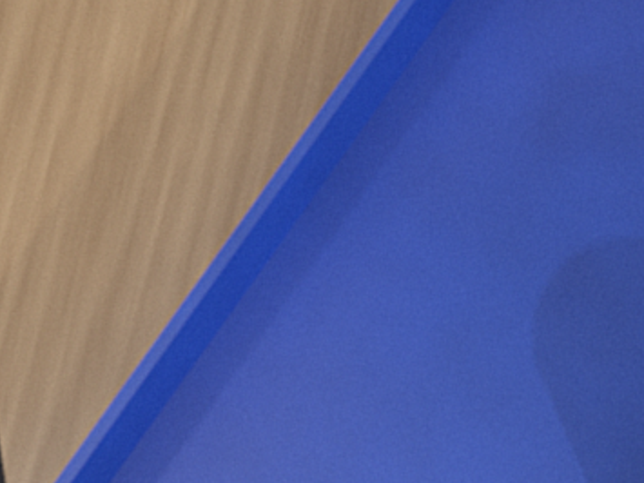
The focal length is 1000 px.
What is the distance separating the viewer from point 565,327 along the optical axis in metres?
0.206

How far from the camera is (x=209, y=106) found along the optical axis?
0.730ft

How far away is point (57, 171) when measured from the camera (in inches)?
8.94

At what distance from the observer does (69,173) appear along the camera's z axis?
227 millimetres

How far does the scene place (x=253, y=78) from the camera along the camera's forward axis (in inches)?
8.71

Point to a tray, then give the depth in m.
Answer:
[565, 302], 0.206 m

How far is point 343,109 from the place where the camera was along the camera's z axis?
0.187 metres
